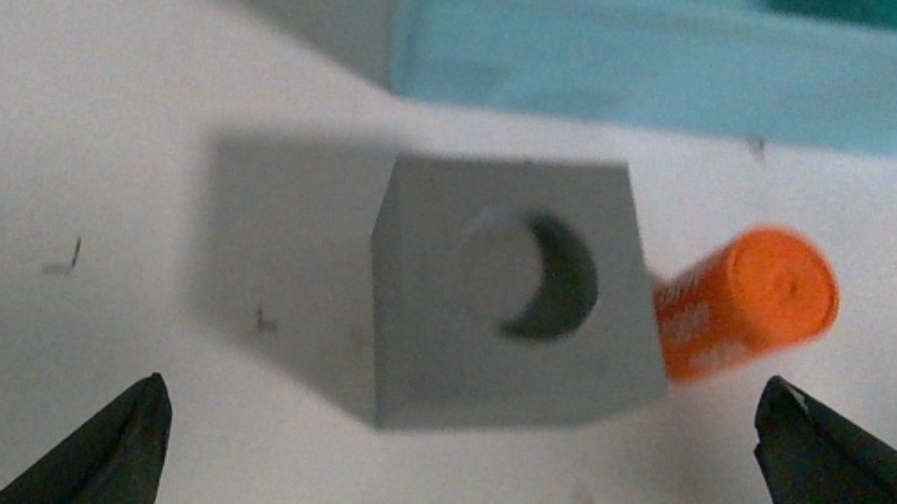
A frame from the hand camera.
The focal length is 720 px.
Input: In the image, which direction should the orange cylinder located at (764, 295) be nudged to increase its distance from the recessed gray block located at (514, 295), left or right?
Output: right
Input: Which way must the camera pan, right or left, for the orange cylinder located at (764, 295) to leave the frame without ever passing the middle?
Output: left
